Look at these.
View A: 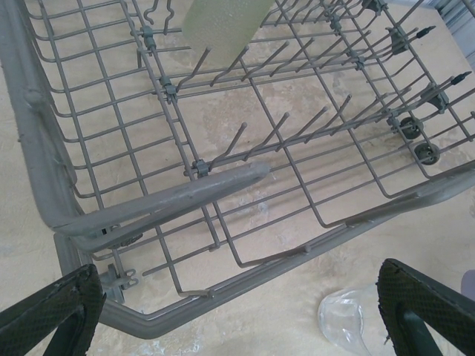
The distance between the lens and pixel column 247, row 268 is 31.4 centimetres.
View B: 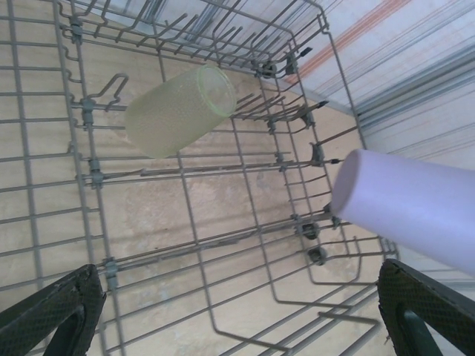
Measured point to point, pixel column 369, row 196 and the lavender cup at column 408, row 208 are 2.8 centimetres apart.
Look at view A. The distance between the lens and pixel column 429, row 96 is 40.6 centimetres.
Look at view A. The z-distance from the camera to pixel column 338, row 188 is 39.2 centimetres.
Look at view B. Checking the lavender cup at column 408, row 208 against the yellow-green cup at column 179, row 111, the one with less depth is the lavender cup.
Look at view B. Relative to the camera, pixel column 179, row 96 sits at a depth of 28.8 centimetres.
